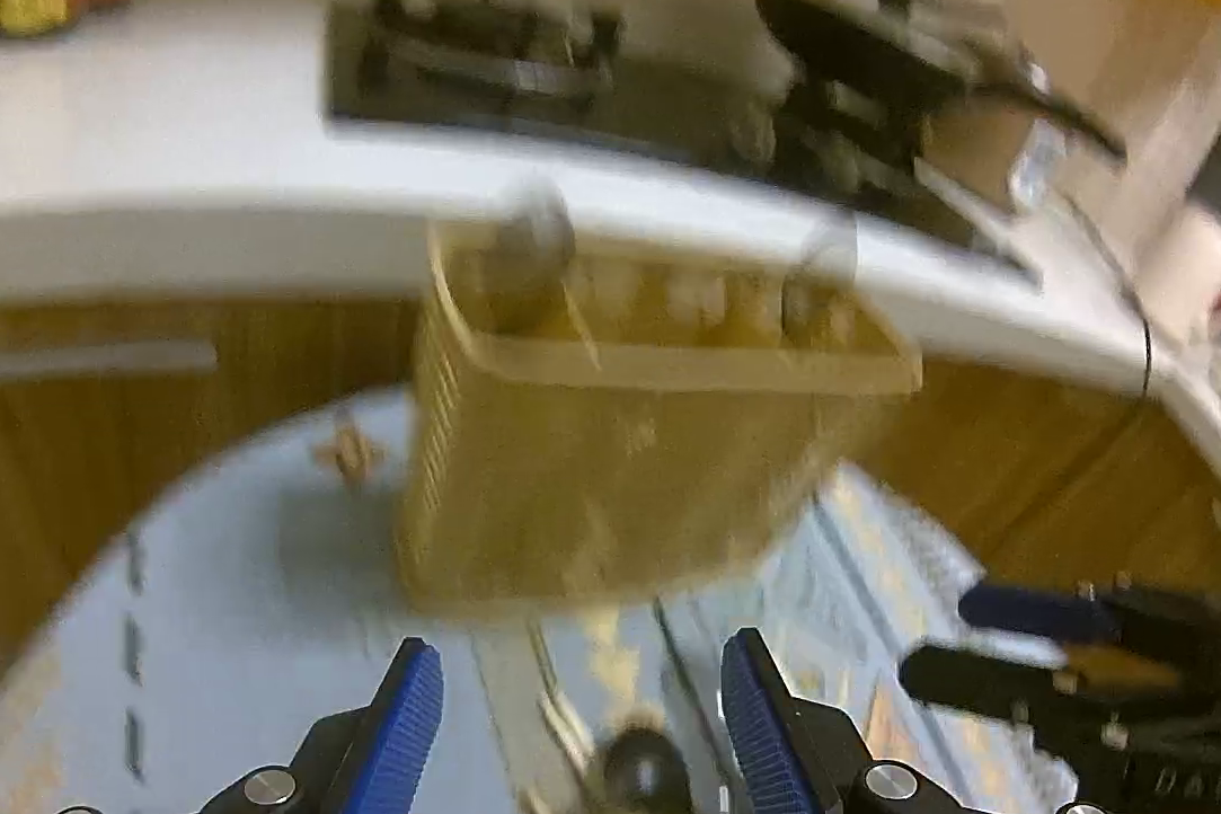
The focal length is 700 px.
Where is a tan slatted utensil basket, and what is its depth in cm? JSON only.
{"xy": [637, 442], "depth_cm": 21.9}
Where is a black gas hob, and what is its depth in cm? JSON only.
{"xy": [412, 55], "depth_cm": 43.9}
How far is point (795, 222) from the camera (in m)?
0.418
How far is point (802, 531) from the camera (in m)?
0.377
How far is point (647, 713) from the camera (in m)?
0.278
